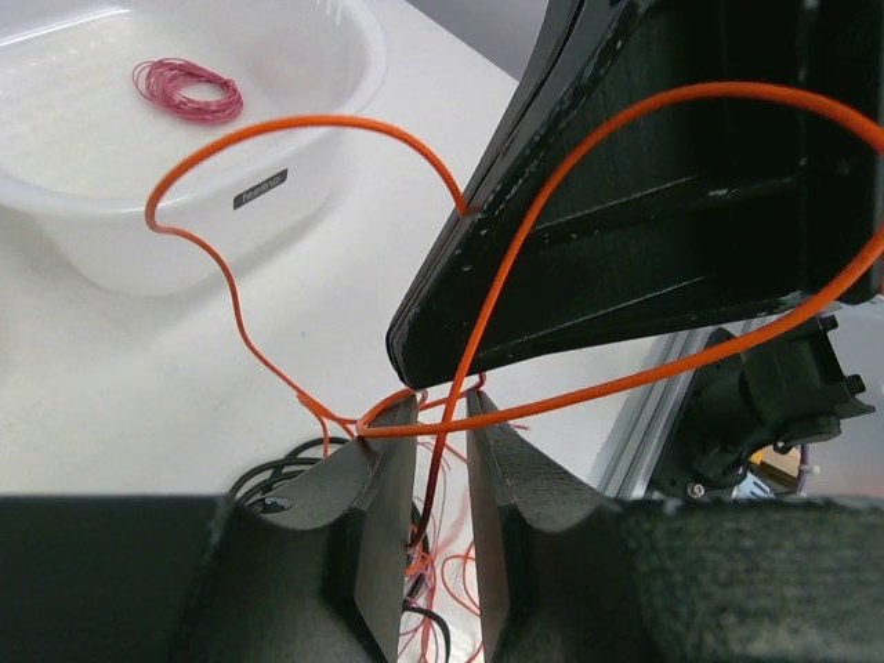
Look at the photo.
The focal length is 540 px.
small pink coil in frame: Yes.
